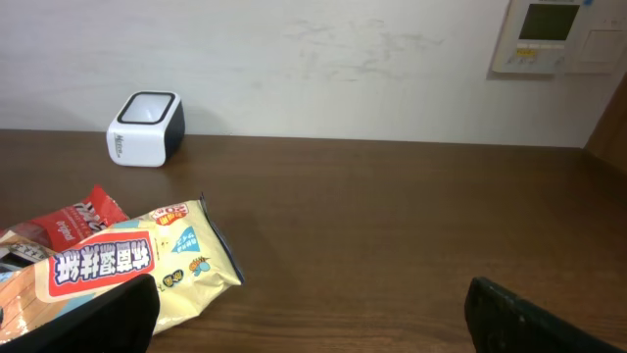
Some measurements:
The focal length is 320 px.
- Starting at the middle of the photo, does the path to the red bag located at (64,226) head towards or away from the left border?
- Towards.
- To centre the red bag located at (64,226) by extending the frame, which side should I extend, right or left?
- Left.
